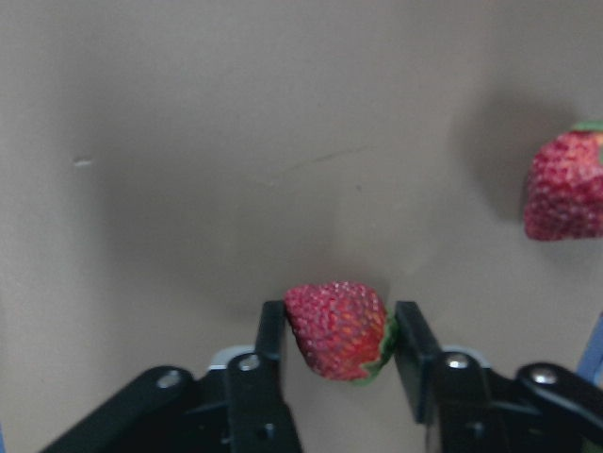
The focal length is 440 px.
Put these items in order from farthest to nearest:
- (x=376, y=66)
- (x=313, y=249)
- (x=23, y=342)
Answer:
(x=23, y=342), (x=313, y=249), (x=376, y=66)

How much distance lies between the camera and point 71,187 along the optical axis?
0.142 m

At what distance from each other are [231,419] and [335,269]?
7.1 cm

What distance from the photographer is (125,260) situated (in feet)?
0.497

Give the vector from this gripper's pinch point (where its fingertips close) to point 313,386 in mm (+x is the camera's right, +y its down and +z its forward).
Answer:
(-10, 23, 10)

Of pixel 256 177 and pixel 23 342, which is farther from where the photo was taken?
pixel 23 342

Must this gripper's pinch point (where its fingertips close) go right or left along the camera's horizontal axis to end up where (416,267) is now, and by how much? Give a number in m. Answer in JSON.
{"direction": "right", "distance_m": 0.025}

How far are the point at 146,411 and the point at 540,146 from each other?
127 mm

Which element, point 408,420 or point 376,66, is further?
point 408,420

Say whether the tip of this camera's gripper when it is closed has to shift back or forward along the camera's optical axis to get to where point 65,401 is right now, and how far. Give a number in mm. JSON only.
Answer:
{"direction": "forward", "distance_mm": 19}

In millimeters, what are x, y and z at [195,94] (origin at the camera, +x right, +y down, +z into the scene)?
(-33, -38, 129)

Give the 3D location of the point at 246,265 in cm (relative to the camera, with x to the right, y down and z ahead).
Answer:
(-2.1, 1.4, 15.0)

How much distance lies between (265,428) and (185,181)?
3.26 inches

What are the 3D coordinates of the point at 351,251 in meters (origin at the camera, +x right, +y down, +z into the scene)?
(0.014, 0.009, 0.146)

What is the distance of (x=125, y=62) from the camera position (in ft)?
0.415

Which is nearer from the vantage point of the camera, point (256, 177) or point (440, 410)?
point (440, 410)

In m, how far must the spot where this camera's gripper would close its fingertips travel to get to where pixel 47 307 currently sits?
0.107

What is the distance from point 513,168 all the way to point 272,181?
0.073 m

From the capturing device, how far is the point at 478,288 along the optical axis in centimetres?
15.0

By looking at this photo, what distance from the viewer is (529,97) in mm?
126

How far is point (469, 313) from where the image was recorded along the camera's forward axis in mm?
154

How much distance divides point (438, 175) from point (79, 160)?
0.112 m

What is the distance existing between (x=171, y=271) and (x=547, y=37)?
0.443 feet

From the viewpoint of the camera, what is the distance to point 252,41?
0.403 feet

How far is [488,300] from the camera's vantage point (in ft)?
0.497

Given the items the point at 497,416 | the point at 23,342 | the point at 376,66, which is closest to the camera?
the point at 497,416

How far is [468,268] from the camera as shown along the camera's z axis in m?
0.147
